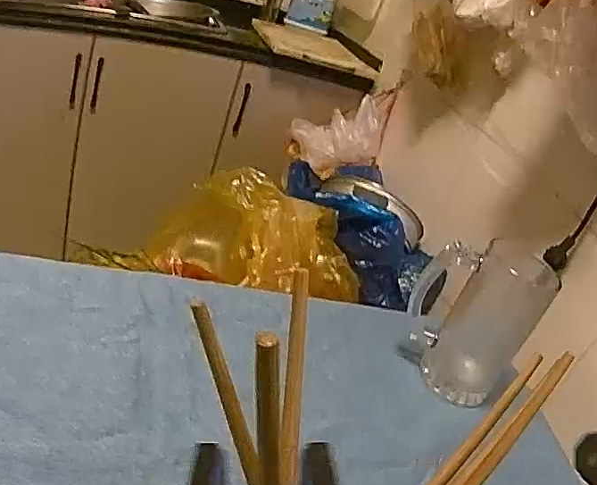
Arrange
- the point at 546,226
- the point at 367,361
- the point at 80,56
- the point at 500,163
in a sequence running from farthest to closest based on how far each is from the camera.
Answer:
1. the point at 80,56
2. the point at 500,163
3. the point at 546,226
4. the point at 367,361

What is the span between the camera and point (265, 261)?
0.722 metres

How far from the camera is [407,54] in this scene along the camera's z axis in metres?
1.232

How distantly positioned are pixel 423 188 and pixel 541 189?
338mm

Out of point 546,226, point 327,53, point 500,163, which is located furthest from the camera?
point 327,53

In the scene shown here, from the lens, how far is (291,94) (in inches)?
53.37

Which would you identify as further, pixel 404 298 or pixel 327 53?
pixel 327 53

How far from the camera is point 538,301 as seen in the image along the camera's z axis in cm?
44.9

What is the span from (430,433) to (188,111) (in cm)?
107.5

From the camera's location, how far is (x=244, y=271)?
2.378 ft

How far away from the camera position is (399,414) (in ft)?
1.519

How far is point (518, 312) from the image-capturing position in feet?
1.498

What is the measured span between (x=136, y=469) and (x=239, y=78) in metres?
1.126

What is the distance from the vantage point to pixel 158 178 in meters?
1.403

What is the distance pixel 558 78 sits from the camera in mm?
601

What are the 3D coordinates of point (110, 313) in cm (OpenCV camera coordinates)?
(-16.0, 5.9, 44.5)

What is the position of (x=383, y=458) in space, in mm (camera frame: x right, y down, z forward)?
(70, 171, 411)

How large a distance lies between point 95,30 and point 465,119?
84.2 cm

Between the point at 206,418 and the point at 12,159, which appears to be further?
the point at 12,159

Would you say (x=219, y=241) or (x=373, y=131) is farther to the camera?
(x=373, y=131)

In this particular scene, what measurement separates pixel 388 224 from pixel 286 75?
0.583 m

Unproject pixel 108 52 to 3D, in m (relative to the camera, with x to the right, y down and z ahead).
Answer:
(-0.440, -0.463, 1.196)

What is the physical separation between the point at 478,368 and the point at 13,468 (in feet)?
1.328
